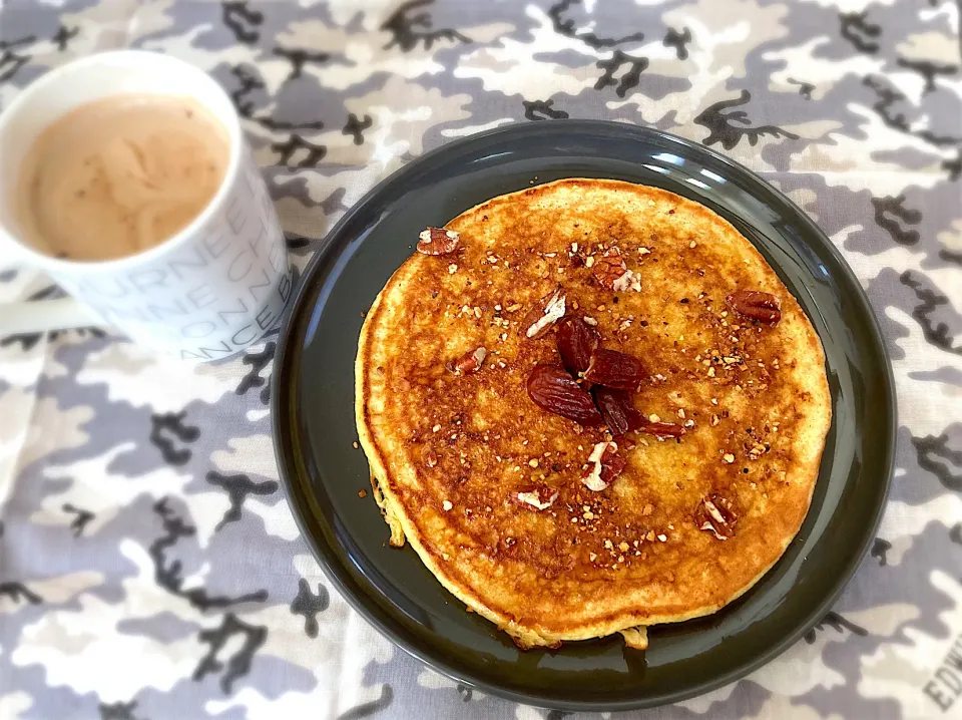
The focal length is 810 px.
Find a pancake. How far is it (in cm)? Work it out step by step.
Pixel: (560, 471)
Endpoints: (368, 315), (809, 503)
Span in pixels = √((809 - 368)² + (503 - 315)²) = 479 px
True span ≈ 18.0 cm
Depth = focal length × true span / span in pixels = 810 × 18.0 / 479 = 30.4 cm
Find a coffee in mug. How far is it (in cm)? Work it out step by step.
Pixel: (120, 176)
Endpoints: (20, 221), (224, 130)
Span in pixels = √((224 - 20)² + (221 - 130)²) = 223 px
True span ≈ 7.6 cm
Depth = focal length × true span / span in pixels = 810 × 7.6 / 223 = 27.6 cm
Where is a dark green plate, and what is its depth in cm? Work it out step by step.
Pixel: (402, 572)
Endpoints: (282, 331), (878, 516)
Span in pixels = √((878 - 282)² + (516 - 331)²) = 624 px
True span ≈ 23.9 cm
Depth = focal length × true span / span in pixels = 810 × 23.9 / 624 = 31.0 cm
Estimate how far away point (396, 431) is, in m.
0.307
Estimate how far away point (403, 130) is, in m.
0.400
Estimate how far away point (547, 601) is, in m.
0.286
